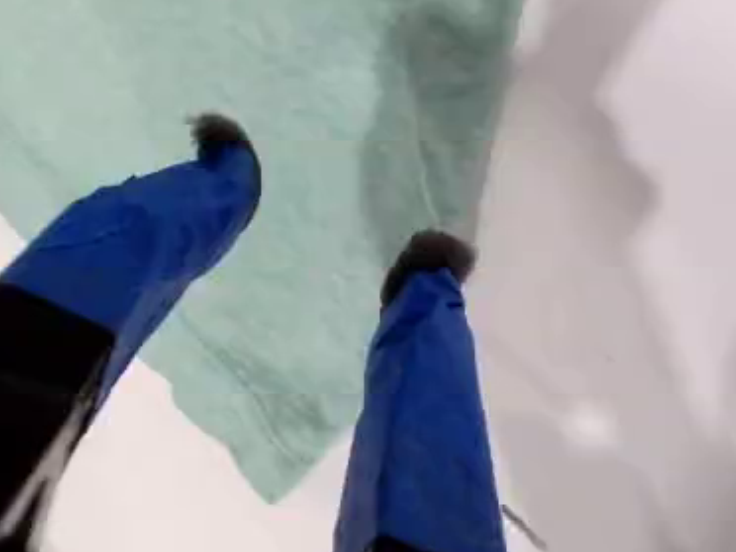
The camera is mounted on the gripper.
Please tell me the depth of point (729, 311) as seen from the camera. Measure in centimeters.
Around 21.2 centimeters.
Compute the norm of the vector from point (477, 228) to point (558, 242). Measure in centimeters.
Around 2.0 centimeters.
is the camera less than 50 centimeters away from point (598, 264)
Yes.
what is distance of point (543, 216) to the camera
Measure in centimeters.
Around 22.5 centimeters.
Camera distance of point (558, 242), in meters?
Around 0.225 meters.
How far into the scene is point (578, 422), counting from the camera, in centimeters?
Around 23.5 centimeters.
